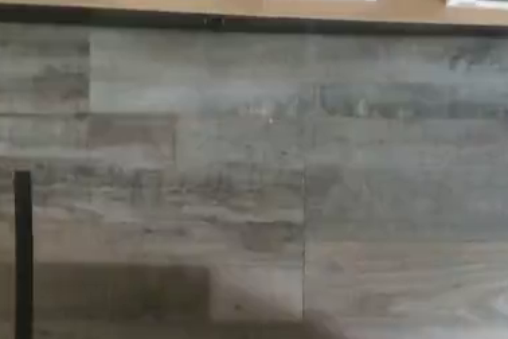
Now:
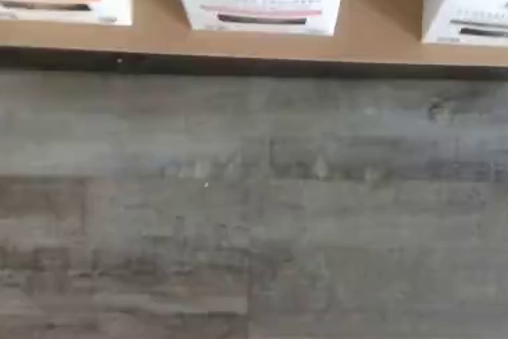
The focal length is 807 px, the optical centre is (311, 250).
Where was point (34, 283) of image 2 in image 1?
[135, 197]
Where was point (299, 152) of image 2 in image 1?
[345, 94]
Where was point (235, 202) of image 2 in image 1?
[294, 134]
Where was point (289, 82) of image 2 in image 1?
[337, 37]
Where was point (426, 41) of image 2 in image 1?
[450, 5]
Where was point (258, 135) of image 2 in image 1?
[312, 80]
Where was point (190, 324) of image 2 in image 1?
[258, 231]
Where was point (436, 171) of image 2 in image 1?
[455, 110]
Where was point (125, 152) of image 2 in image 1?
[207, 94]
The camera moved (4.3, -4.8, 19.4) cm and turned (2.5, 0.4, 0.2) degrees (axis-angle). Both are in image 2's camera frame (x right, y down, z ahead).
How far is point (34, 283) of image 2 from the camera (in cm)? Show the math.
Match in image 1: (135, 197)
Lens distortion: small
Corrected for the turn = (135, 197) rotated by (-2.5, -0.4, -0.2) degrees = (129, 233)
Shift in x = 129 − 34 = 95 px
Pixels from centre = 129 − 311 = -182 px
Depth = (focal length × move right − pixels from centre × move ahead) ÷ shift = (807 × 4.3 − (-182) × 19.4) ÷ 95 = (3470.1 − (-3530.8)) ÷ 95 = 7000.9 ÷ 95 = 73.7 cm
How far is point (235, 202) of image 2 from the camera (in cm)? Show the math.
Match in image 1: (294, 134)
Lens distortion: small
Corrected for the turn = (294, 134) rotated by (-2.5, -0.4, -0.2) degrees = (288, 170)
Shift in x = 288 − 235 = 53 px
Pixels from centre = 288 − 311 = -23 px
Depth = (focal length × move right − pixels from centre × move ahead) ÷ shift = (807 × 4.3 − (-23) × 19.4) ÷ 53 = (3470.1 − (-446.2)) ÷ 53 = 3916.3 ÷ 53 = 73.9 cm
